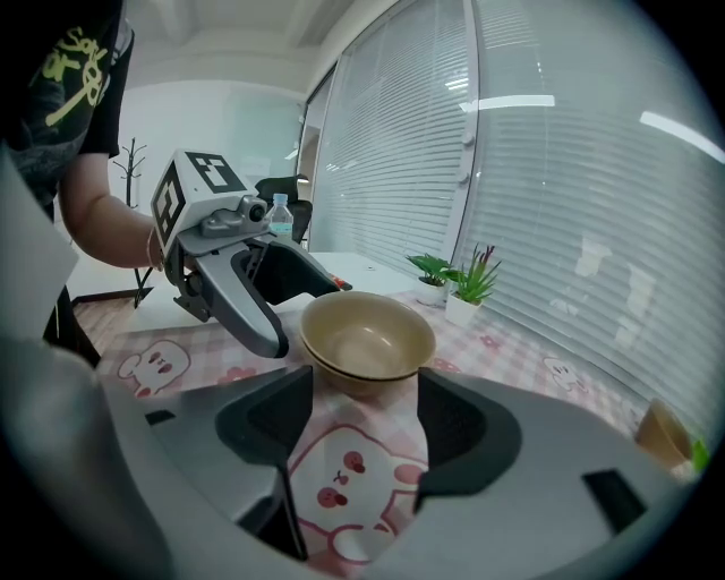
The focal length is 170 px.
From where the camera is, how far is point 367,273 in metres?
0.451

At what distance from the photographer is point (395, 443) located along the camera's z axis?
9.7cm

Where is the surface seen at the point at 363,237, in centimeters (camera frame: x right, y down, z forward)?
(-0.6, -20.6, 69.9)

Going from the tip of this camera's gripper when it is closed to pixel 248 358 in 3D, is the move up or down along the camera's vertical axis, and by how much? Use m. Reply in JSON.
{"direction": "down", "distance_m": 0.020}

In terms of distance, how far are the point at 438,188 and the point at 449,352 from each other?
41.1cm

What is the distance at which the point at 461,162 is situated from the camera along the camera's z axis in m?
0.312

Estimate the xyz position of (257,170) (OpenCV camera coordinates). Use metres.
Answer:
(-1.134, -1.233, 1.430)

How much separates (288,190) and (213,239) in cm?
88.0

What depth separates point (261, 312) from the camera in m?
0.100

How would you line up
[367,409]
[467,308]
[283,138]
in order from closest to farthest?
[367,409], [467,308], [283,138]

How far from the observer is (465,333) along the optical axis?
242mm

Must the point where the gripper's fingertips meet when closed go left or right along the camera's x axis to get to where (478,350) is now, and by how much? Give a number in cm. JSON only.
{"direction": "right", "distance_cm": 16.7}

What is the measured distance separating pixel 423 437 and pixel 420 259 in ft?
0.922

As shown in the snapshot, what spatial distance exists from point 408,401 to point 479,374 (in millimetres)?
101

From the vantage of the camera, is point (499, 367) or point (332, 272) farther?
point (332, 272)

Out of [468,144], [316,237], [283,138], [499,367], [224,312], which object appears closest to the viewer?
[224,312]

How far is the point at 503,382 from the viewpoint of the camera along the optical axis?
15.1 cm

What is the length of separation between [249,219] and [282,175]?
205.1cm

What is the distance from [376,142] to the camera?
1.839 ft

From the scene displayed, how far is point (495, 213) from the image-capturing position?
0.994ft

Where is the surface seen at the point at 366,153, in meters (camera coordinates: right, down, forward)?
(0.008, -0.566, 0.618)

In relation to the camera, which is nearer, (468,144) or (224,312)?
(224,312)

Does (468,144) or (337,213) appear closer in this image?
(468,144)

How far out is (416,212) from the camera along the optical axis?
47.0 cm

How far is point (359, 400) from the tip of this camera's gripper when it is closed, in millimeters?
48

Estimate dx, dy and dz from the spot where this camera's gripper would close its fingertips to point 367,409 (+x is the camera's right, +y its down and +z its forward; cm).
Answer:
(0.9, 4.7, 1.4)

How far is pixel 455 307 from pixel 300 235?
0.756 m
